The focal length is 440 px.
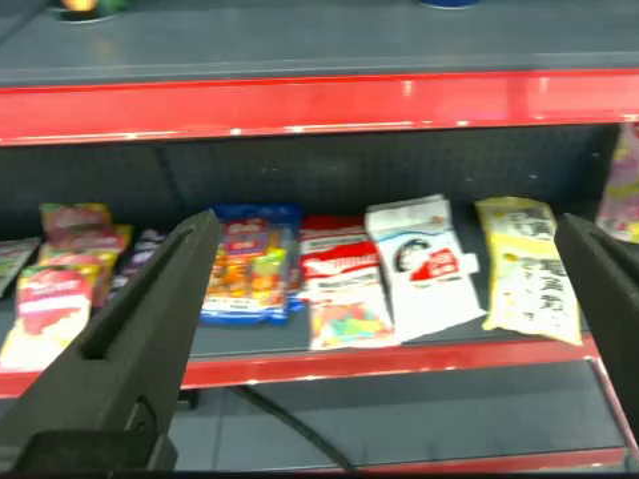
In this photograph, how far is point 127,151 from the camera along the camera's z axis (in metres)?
0.72

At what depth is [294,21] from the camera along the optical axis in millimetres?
398

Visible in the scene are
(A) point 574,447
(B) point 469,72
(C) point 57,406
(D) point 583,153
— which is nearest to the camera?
(C) point 57,406

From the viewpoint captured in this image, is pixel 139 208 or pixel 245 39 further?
pixel 139 208

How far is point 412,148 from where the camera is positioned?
72.2 centimetres

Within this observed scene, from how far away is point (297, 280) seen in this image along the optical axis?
690mm

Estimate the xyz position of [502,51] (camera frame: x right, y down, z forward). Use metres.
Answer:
(0.142, -0.146, 0.330)

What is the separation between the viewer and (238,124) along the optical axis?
13.31 inches

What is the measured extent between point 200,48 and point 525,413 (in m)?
0.93

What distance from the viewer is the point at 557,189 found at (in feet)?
2.57

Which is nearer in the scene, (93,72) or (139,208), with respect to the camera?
(93,72)

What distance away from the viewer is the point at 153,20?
0.41m

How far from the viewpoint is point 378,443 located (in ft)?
2.92

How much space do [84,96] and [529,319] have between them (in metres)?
0.58

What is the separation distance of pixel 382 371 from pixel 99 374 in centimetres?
59.2

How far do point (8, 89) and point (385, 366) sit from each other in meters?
0.52

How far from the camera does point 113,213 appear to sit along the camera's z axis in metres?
0.81

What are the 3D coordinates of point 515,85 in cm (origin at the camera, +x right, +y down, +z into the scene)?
(14.9, -11.6, 32.1)

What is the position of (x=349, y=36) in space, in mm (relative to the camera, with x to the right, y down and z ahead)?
(26, -169, 366)

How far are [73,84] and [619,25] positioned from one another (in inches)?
17.37

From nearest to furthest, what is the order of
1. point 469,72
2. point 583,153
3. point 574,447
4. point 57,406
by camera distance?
1. point 57,406
2. point 469,72
3. point 583,153
4. point 574,447

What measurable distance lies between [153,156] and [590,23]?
622 mm
